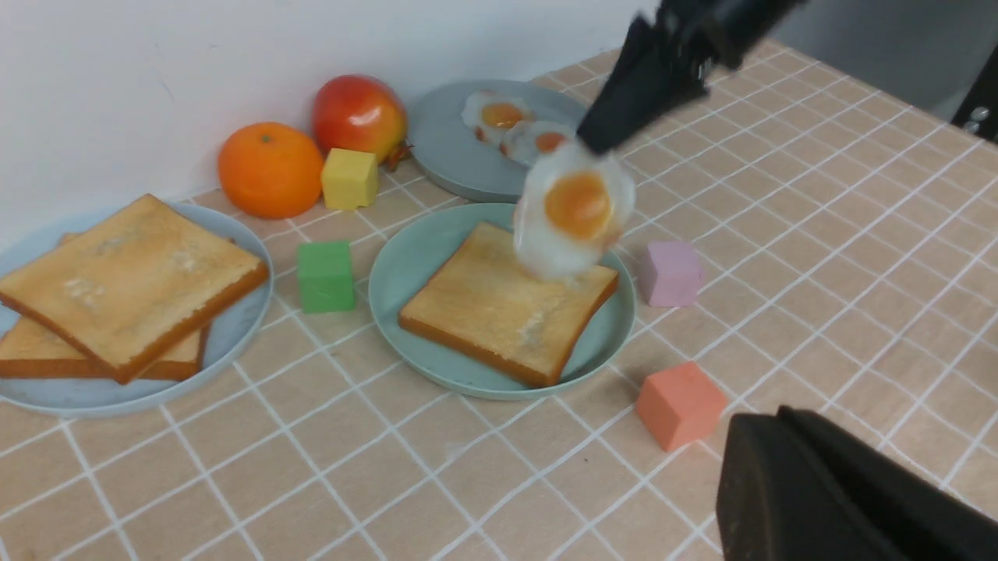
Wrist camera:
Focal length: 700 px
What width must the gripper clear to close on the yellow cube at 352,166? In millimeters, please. 44 mm
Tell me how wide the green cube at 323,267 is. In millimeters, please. 36 mm
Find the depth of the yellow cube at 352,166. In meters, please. 0.559 m
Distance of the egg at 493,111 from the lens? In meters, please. 0.668 m
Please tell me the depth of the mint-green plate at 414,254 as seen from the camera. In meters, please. 0.547 m
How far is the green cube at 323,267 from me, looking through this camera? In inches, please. 19.0 in
